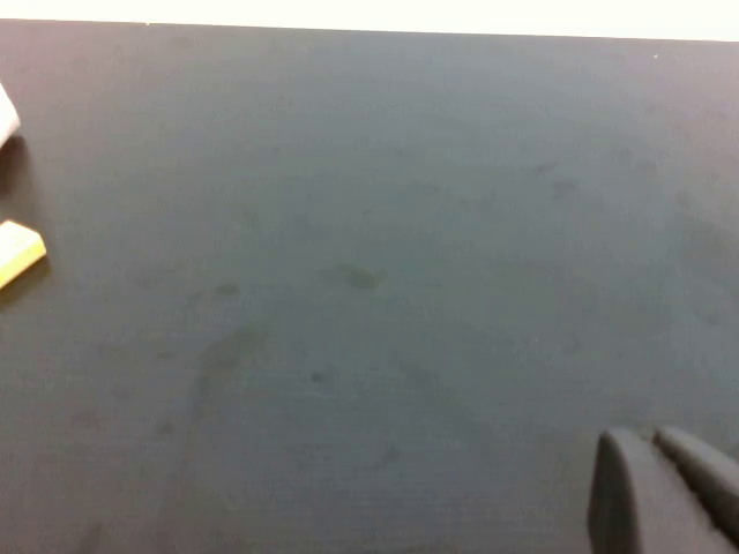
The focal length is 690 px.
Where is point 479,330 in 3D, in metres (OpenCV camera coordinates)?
(0.047, 0.018, 0.274)

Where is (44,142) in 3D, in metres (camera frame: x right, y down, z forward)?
(-0.153, -0.069, 0.341)

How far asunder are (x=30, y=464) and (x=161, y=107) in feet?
0.709

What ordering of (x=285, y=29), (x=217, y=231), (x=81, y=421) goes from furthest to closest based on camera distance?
(x=285, y=29) → (x=217, y=231) → (x=81, y=421)

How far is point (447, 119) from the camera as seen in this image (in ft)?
1.283

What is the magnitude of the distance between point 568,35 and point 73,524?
17.42 inches

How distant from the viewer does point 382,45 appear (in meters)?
0.451

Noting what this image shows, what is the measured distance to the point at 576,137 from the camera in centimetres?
39.0

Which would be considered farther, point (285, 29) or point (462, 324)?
point (285, 29)

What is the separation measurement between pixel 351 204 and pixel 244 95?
11.2 cm

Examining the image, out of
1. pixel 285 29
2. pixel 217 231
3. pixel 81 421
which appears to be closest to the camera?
pixel 81 421

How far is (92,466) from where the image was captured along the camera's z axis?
0.716ft

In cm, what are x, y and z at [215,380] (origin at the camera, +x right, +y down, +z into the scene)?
(-5.1, 3.4, 24.5)

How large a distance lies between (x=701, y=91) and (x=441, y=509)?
359 mm

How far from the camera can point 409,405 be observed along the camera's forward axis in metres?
0.245

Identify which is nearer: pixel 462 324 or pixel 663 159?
pixel 462 324

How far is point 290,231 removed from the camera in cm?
30.7

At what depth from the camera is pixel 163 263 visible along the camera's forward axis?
0.285 m

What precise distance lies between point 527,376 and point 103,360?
0.154 m

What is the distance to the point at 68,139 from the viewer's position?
0.344m

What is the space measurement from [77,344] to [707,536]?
0.221 m

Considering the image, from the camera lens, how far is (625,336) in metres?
0.281

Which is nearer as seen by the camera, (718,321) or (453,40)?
(718,321)
